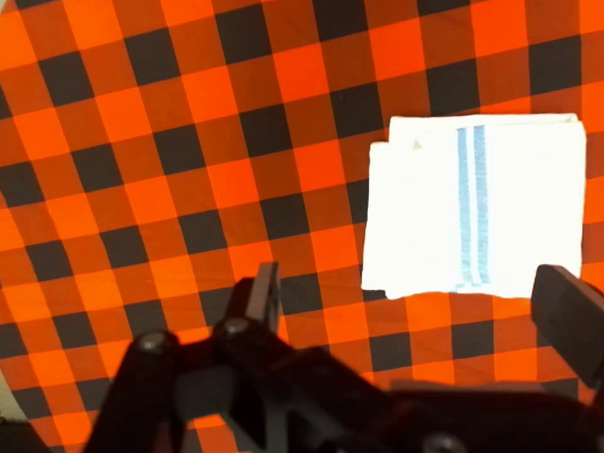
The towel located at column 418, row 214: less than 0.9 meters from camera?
yes
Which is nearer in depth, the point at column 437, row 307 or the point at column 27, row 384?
the point at column 437, row 307
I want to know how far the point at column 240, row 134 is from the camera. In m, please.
0.412 meters
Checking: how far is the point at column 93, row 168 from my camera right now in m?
0.439 meters
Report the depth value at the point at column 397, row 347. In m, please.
0.457 meters
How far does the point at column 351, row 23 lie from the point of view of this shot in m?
0.372 meters
